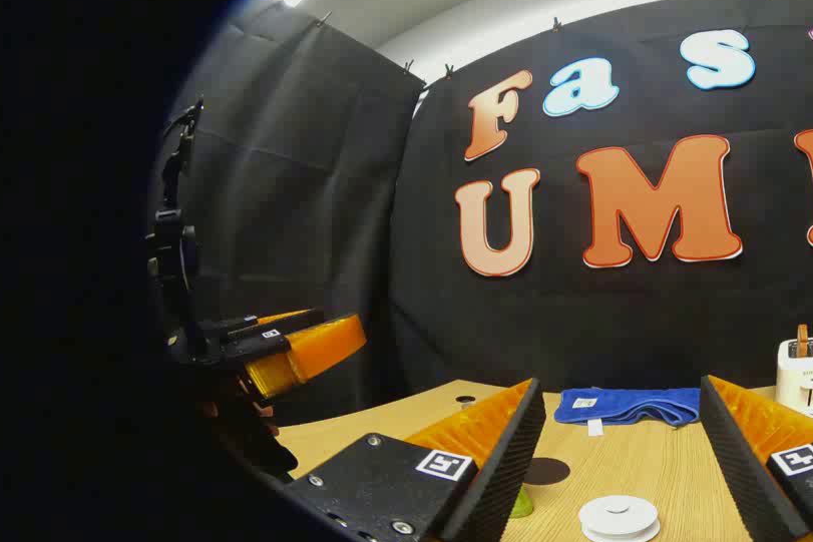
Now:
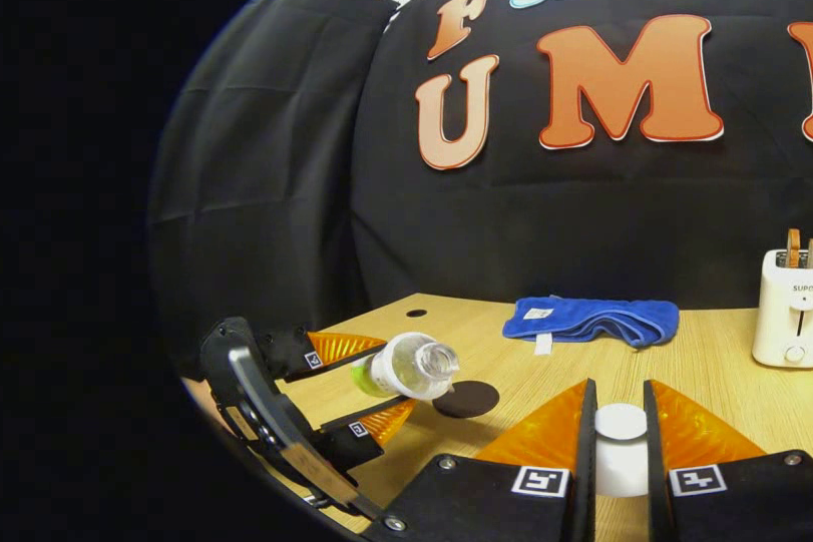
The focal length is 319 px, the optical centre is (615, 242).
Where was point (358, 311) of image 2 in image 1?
[401, 393]
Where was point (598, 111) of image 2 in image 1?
[635, 234]
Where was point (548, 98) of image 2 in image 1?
[590, 220]
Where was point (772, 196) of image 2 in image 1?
[782, 297]
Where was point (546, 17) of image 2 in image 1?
[580, 129]
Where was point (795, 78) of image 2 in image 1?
[800, 188]
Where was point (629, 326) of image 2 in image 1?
[668, 410]
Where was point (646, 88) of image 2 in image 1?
[676, 213]
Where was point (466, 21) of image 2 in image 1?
[501, 123]
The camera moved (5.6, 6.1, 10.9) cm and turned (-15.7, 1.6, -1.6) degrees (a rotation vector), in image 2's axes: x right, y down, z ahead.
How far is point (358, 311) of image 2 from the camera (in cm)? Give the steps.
In image 1: (401, 393)
Lens distortion: too large to triangulate
Depth ≈ 76.1 cm
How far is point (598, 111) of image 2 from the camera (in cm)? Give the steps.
In image 1: (635, 234)
Lens distortion: too large to triangulate
Depth ≈ 53.9 cm
